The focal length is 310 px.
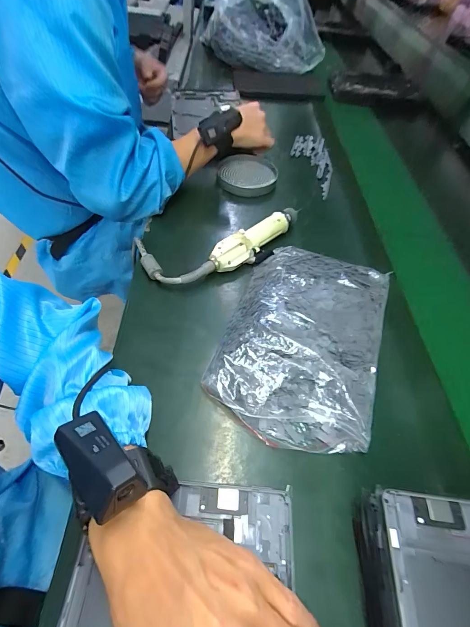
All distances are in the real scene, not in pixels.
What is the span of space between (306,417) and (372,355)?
11.4 centimetres

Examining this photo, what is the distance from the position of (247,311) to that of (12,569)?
395 mm

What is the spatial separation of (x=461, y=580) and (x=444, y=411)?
0.550 feet

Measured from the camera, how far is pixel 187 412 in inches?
12.97

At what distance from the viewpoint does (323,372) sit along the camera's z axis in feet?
1.160

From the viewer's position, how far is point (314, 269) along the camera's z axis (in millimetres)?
445

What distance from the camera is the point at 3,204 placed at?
0.636 meters

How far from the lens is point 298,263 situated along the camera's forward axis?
1.486 ft

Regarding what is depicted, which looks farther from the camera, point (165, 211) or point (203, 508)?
point (165, 211)

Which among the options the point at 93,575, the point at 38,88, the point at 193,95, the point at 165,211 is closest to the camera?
the point at 93,575

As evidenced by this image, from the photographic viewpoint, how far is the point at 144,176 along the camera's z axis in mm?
458

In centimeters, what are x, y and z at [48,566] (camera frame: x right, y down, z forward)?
(-22.7, 30.7, 36.5)

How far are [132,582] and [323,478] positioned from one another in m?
0.186

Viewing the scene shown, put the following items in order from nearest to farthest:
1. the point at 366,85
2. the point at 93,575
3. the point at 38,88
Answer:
the point at 93,575 < the point at 38,88 < the point at 366,85

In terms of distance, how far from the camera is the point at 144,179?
0.461m

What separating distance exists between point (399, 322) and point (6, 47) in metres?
0.590

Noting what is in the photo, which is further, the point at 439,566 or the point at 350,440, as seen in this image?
the point at 350,440

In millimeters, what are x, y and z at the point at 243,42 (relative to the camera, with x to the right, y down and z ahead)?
(22, -784, 917)

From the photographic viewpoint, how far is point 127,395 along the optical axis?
0.263 m

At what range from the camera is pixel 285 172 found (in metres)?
0.649

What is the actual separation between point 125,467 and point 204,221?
1.710 feet

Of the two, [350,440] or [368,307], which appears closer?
[350,440]

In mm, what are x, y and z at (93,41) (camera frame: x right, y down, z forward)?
(-171, -326, 370)
